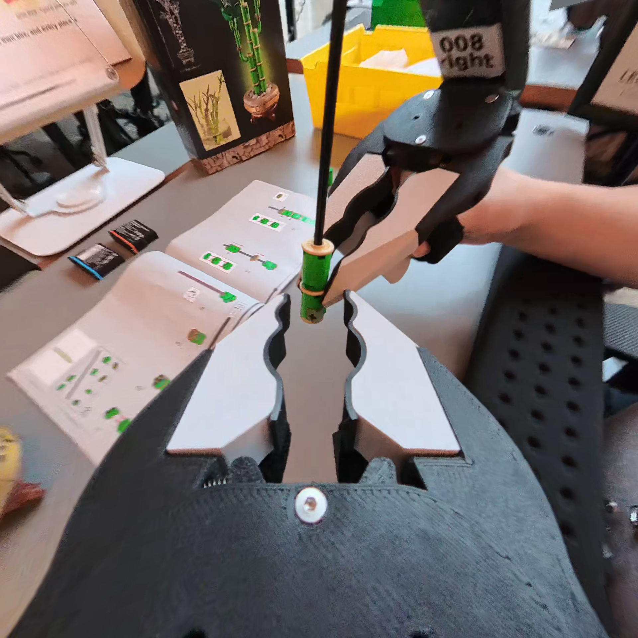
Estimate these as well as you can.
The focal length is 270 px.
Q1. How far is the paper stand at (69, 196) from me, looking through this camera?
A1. 417 millimetres

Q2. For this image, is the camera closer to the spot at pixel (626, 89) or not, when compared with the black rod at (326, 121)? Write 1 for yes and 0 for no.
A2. 0

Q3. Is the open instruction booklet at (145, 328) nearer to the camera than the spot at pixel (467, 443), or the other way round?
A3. the spot at pixel (467, 443)

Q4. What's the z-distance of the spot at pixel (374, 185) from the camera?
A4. 167 millimetres

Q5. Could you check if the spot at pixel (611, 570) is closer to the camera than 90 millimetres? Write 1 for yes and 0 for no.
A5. 0

